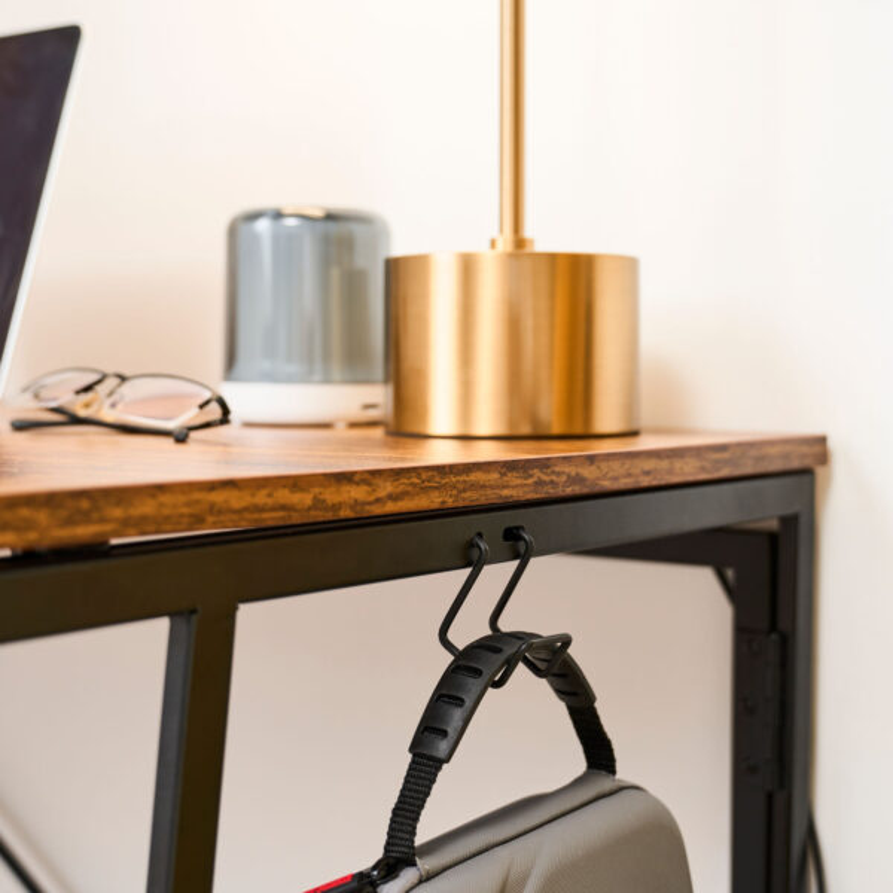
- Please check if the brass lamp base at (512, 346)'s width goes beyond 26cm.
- No
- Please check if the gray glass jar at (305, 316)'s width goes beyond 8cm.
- Yes
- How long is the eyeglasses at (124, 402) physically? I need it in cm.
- 12.9cm
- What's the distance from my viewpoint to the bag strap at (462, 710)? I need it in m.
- 0.875m
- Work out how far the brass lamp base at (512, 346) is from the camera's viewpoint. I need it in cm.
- 110.3cm
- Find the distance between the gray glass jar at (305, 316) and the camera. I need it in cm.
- 127.9cm
